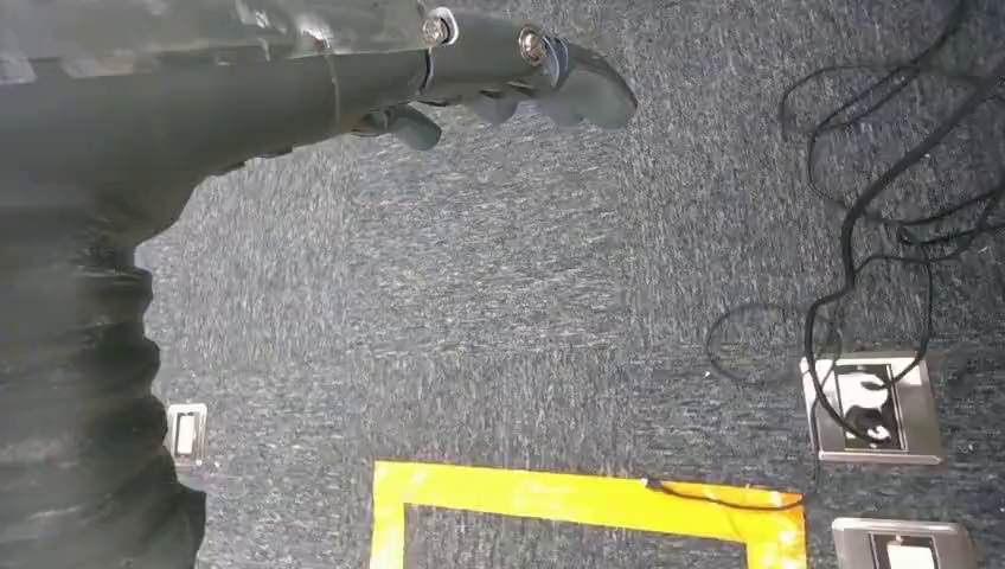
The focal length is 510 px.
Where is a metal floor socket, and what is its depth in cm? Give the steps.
Position in the image: (895, 414)
Opposite edges: (865, 353), (878, 461)
Apparent size = √((878 − 865)² + (461 − 353)²) = 109 px
True size ≈ 11.1 cm
Distance = focal length × true size ÷ apparent size = 510 × 11.1 ÷ 109 = 51.9 cm
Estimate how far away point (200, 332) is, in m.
1.029
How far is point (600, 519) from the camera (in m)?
0.630
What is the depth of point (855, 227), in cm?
56.4
